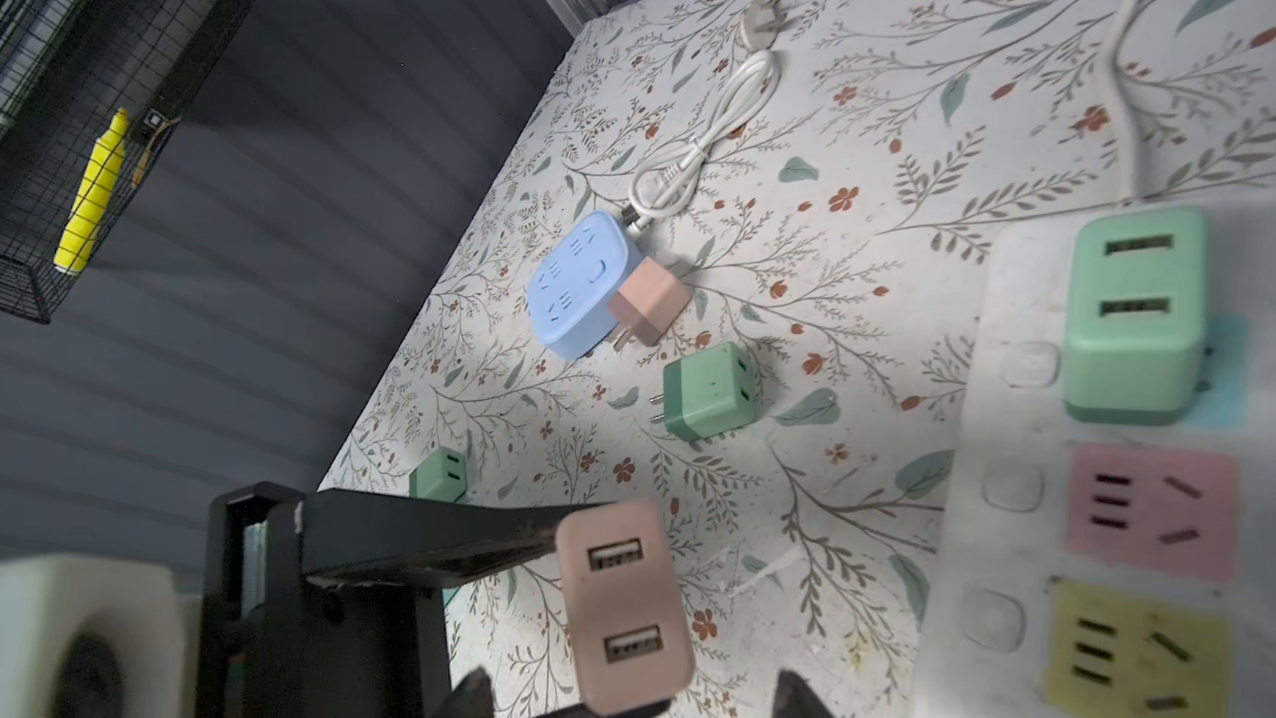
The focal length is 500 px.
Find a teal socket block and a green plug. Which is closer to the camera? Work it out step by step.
Teal socket block: at (1139, 275), depth: about 12.7 cm
Green plug: at (709, 382), depth: about 26.7 cm
Comparison: 12.7 < 26.7
Closer: teal socket block
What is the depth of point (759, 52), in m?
0.375
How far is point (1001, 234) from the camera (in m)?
0.196
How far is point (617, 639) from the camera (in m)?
0.107
